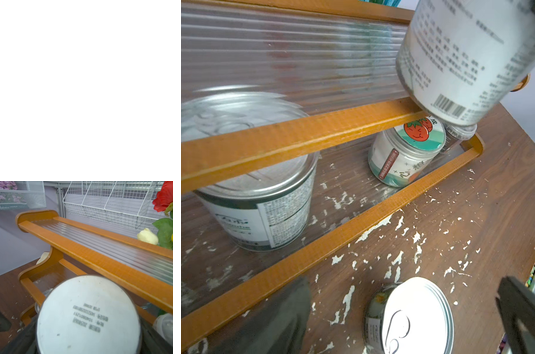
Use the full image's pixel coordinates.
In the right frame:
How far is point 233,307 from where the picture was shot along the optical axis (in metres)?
0.19

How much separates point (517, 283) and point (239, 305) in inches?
8.27

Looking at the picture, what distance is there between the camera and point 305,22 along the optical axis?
18.0 centimetres

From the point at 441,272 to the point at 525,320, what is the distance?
0.22 m

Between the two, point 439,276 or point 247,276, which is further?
point 439,276

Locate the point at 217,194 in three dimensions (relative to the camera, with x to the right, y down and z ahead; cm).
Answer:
(-6.8, 0.8, 12.0)

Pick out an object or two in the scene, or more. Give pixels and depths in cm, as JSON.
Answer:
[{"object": "red-fruit lid", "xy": [419, 132], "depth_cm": 22.8}]

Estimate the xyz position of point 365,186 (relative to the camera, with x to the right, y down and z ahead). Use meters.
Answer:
(0.014, 0.013, 0.295)

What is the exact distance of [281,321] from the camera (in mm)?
83

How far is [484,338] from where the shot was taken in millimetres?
236

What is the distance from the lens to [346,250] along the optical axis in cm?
25.2

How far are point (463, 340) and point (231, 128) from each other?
1.032 ft

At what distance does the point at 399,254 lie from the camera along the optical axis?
10.31 inches

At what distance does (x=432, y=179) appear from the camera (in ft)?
1.00

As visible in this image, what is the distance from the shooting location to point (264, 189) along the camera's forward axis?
0.412 ft

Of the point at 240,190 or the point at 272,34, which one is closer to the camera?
the point at 240,190

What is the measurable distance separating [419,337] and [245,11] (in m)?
0.28

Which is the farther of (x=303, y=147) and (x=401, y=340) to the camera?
(x=401, y=340)
